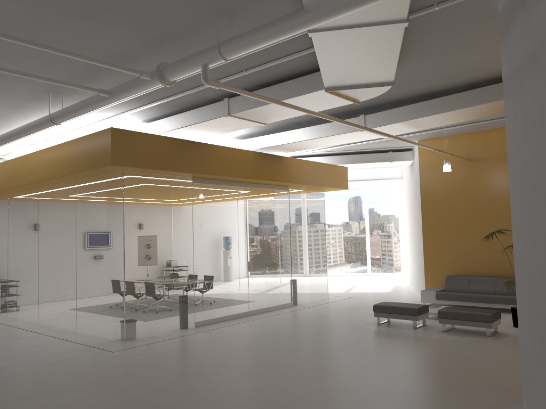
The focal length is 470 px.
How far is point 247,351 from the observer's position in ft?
26.3

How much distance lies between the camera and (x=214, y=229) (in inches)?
429

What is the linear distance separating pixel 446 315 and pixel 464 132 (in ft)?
18.3

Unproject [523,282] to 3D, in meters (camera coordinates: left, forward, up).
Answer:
(-2.64, 4.99, -0.83)

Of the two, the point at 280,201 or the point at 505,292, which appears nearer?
the point at 505,292

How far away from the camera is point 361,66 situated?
6.16 m

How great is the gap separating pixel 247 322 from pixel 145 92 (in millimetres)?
5526

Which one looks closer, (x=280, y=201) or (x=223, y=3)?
(x=223, y=3)

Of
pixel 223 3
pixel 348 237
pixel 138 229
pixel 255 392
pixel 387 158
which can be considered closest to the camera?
pixel 223 3

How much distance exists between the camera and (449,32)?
611cm

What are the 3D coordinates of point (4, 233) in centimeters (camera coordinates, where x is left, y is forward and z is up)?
(733, 1291, -79)

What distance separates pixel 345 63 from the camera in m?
6.03

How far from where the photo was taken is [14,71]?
19.2 feet

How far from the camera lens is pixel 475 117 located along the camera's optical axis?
8940 millimetres

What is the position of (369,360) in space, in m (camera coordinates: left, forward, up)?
(-1.47, 7.19, -2.38)

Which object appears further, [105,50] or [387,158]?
[387,158]

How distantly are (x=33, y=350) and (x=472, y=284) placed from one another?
9918 millimetres

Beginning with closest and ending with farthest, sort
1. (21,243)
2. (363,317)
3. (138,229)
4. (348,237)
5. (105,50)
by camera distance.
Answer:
(105,50) → (138,229) → (363,317) → (21,243) → (348,237)

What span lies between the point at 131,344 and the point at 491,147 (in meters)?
9.74

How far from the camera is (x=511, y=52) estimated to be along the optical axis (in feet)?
16.6

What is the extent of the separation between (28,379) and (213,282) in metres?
4.61

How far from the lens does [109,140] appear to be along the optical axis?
8537mm

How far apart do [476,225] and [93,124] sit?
31.7 ft
